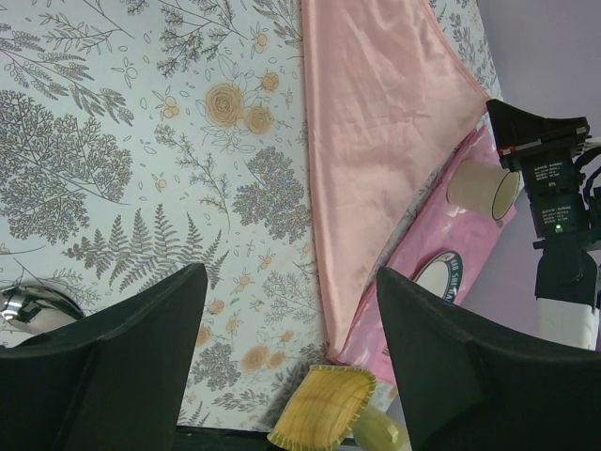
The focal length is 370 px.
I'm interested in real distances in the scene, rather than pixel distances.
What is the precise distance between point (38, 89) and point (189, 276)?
0.225 m

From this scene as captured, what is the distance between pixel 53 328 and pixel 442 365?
0.314 meters

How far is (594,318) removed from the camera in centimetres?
40.7

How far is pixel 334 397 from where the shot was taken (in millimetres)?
629

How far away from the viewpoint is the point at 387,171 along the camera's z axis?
53.0 centimetres

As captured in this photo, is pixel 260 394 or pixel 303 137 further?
pixel 260 394

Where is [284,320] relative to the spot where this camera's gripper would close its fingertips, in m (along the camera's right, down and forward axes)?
(-0.011, 0.108, 0.355)

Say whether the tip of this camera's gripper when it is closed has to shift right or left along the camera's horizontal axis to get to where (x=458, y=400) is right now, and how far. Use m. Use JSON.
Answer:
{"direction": "right", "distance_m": 0.036}

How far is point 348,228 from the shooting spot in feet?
1.707

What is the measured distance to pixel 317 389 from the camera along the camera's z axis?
1.918ft

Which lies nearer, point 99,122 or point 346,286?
point 99,122

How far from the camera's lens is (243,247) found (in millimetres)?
418

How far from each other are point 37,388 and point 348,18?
1.432 ft

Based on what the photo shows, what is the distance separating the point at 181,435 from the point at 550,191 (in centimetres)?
55.7

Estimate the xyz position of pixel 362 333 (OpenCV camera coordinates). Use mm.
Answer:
(115, 173, 612)

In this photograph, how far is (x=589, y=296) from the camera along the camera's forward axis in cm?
40.6

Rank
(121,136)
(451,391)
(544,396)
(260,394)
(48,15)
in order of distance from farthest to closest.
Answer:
(260,394) > (121,136) > (48,15) > (451,391) > (544,396)

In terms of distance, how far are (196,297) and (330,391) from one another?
1.782ft

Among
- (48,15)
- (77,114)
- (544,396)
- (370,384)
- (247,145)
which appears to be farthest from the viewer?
(370,384)

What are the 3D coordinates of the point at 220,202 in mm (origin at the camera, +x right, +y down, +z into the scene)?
(-75, -27, 379)

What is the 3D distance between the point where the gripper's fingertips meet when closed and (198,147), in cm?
23.3

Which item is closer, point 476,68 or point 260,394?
point 260,394

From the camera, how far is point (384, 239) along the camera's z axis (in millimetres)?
585

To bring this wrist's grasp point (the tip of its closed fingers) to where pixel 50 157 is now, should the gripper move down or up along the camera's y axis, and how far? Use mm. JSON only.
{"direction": "up", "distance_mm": 72}

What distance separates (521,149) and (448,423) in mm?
493

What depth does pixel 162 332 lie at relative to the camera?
0.336 ft

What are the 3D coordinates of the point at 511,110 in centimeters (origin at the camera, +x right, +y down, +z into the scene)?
(29.8, -16.2, 49.8)
